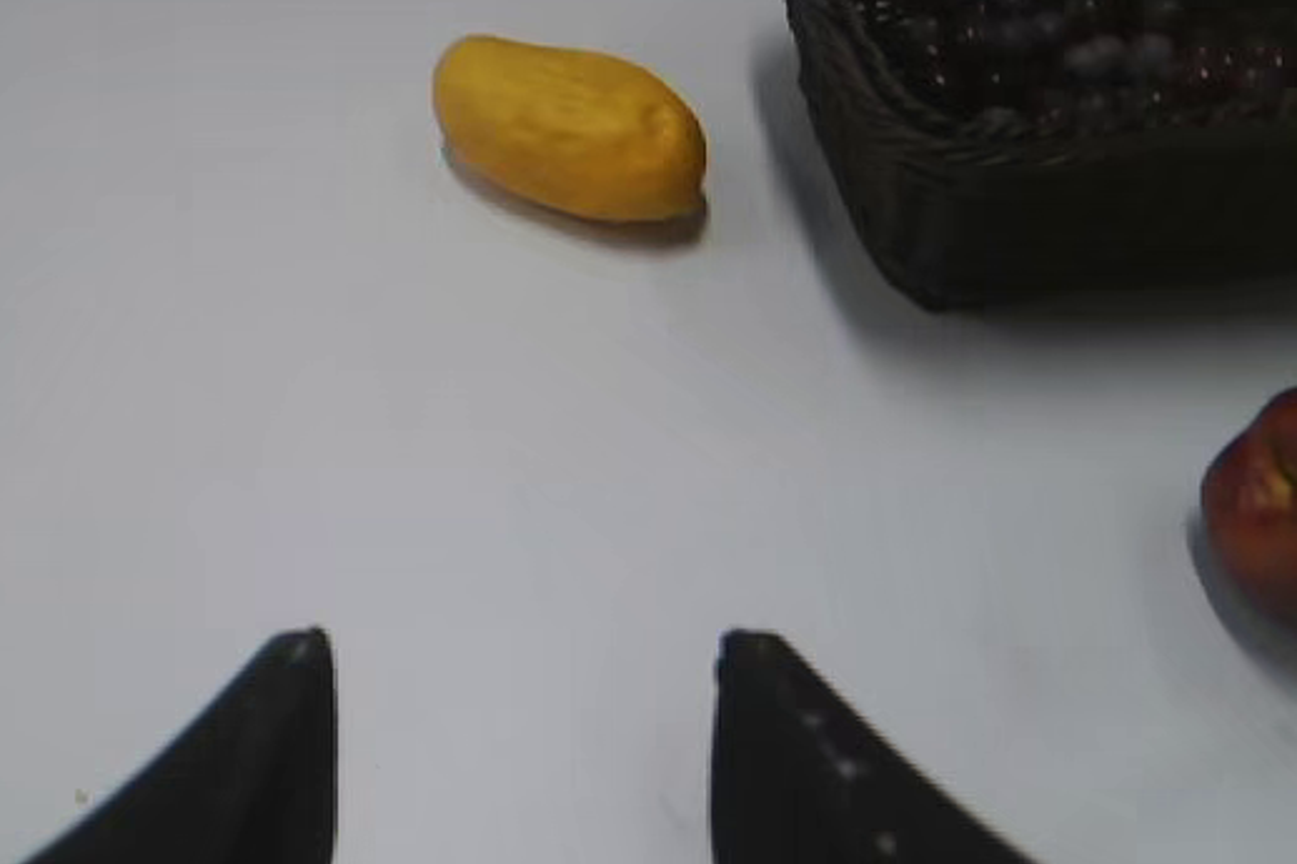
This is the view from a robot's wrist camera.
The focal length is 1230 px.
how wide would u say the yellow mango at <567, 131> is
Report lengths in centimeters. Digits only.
6.6

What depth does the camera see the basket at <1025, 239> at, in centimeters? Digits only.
41.3

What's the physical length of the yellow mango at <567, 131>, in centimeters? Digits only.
10.9

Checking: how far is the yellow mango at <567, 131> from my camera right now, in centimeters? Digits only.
46.1

